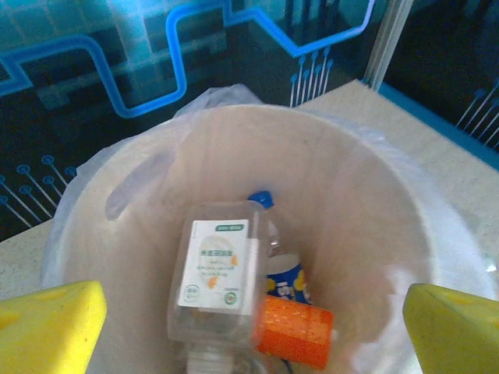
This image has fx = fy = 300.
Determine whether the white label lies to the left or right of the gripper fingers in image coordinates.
left
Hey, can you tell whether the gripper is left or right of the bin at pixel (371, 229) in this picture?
left
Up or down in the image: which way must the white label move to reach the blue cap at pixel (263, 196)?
up
